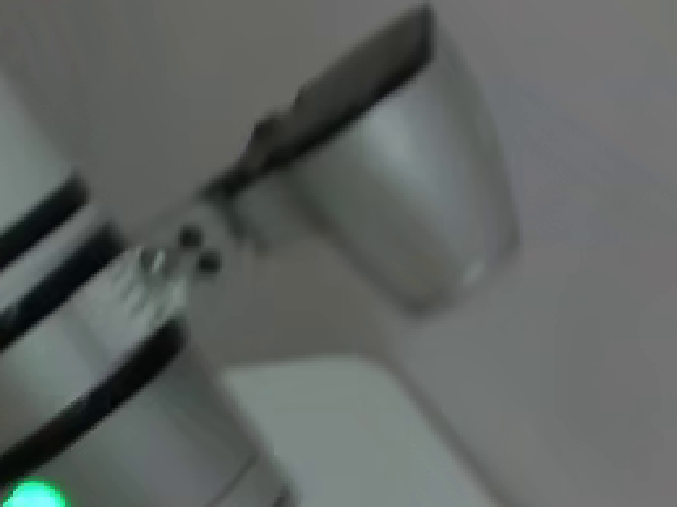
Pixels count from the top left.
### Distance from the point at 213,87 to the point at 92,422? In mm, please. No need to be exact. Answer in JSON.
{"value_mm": 640}

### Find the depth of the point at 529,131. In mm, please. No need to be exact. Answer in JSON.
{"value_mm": 707}

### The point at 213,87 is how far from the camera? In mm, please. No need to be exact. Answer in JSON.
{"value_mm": 980}

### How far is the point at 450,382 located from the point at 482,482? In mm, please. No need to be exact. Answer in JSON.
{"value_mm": 52}

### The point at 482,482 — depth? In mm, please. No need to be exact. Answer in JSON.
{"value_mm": 778}

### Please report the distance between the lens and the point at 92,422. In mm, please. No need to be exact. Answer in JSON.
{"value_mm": 355}

